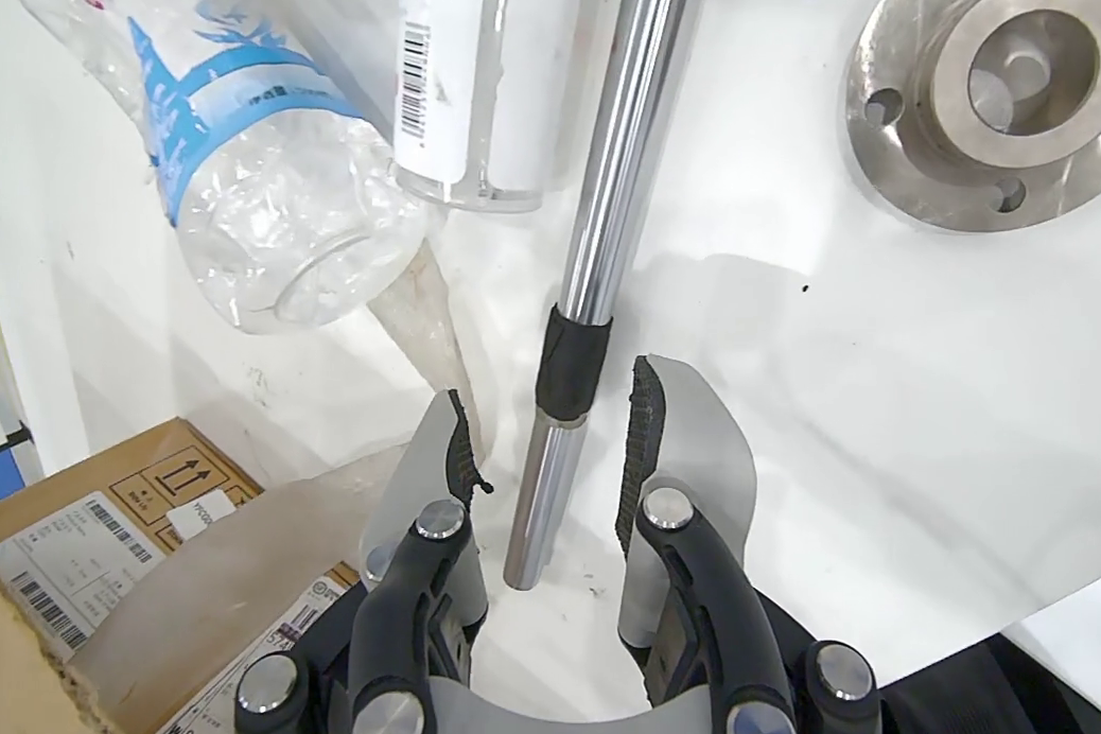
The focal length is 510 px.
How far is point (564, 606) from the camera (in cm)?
22.1
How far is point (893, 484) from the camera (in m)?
0.137
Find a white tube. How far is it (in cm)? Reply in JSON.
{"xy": [475, 20], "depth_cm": 10.3}
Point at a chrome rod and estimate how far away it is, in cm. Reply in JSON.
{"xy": [623, 85], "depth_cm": 11.7}
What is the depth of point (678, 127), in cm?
12.6
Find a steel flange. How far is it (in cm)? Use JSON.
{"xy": [1013, 70], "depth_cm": 9.4}
